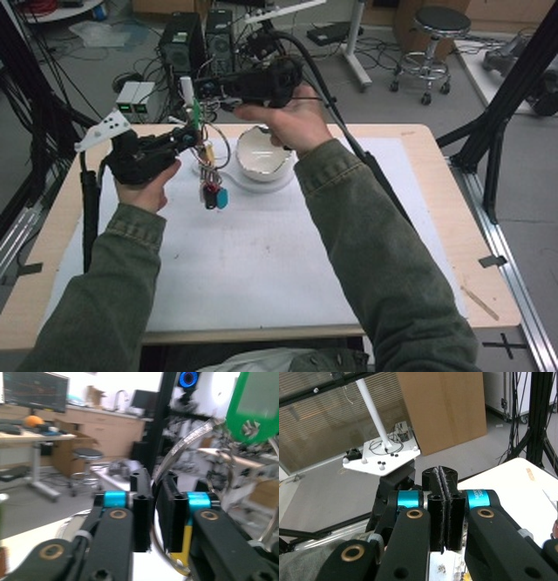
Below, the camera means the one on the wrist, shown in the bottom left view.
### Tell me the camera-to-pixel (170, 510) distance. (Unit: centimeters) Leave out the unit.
8

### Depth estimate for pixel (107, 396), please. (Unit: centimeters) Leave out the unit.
336

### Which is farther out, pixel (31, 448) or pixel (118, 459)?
pixel (118, 459)

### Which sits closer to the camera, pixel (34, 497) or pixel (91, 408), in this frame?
pixel (34, 497)

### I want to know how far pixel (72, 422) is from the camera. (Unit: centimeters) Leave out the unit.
260

